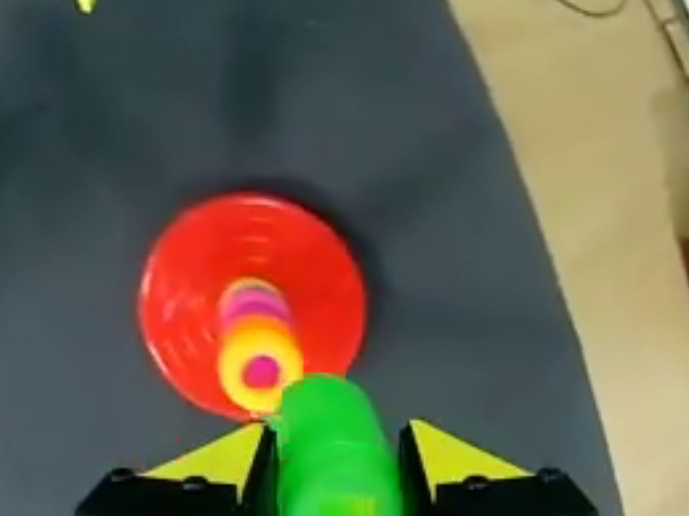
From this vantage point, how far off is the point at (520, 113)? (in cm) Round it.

It's 123 cm away.

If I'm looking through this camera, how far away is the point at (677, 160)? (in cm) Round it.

Roughly 131 cm.

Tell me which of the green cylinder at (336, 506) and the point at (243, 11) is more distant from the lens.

The farther one is the point at (243, 11).

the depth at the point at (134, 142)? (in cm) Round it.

Approximately 41 cm.

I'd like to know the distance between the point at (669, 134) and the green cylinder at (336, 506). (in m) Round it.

Best guess: 1.53 m.

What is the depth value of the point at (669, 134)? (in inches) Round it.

The camera is 51 in from the point at (669, 134).

